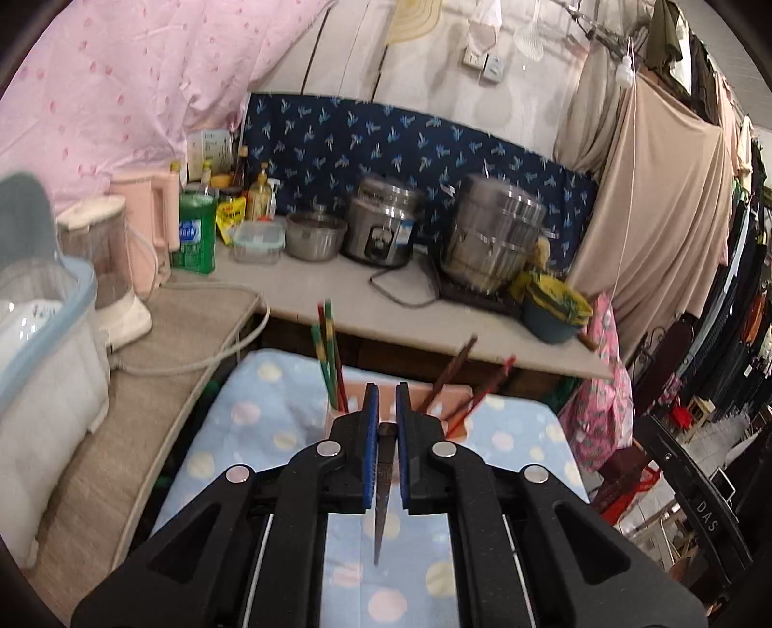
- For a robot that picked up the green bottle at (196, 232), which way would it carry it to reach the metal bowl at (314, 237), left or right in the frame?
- right
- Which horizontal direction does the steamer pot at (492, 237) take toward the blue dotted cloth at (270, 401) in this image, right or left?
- left
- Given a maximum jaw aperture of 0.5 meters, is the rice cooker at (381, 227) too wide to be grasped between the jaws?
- no
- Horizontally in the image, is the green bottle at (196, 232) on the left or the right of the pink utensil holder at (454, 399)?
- left
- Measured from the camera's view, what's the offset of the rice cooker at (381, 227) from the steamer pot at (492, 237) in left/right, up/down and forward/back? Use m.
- 0.301 meters to the left / 0.040 meters up / 0.078 meters forward
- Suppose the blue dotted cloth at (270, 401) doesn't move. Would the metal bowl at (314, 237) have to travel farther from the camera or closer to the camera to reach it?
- closer
